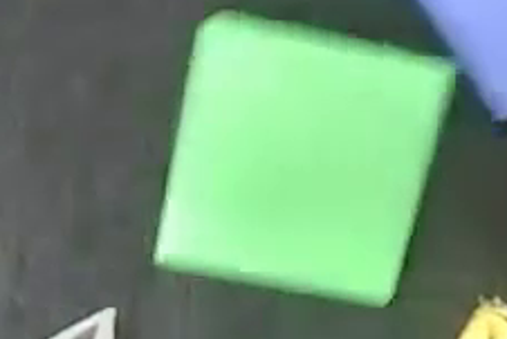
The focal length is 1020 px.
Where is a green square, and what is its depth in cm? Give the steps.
Pixel: (306, 142)
Opposite edges: (279, 285), (329, 34)
Span in the image = √((329 − 279)² + (285 − 34)²) = 256 px
Real span ≈ 3.5 cm
Distance from the camera = focal length × real span ÷ span in the image = 1020 × 3.5 ÷ 256 = 13.9 cm
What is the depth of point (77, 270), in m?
0.152
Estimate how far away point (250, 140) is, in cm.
13.7
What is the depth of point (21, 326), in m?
0.155
